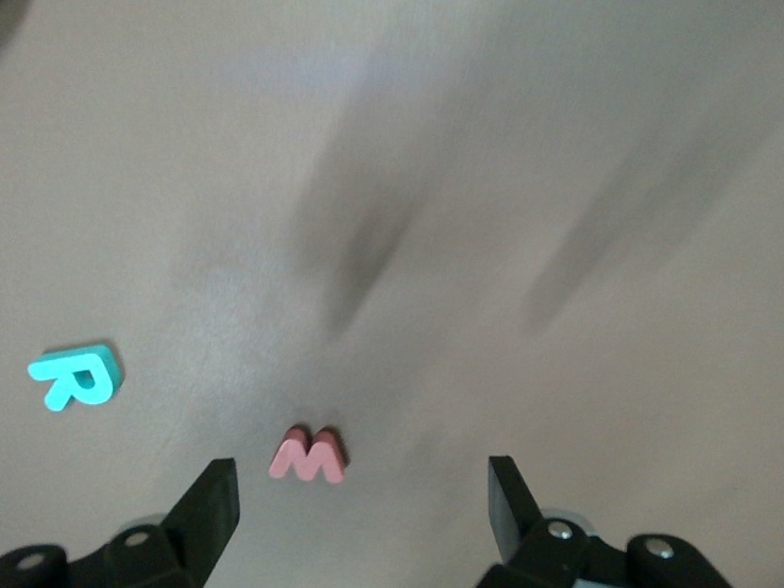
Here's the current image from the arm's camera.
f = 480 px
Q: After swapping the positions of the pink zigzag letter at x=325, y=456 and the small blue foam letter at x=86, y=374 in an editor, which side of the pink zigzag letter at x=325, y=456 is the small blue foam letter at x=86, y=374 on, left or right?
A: right
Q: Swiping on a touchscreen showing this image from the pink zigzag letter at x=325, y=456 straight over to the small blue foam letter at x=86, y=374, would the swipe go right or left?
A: left
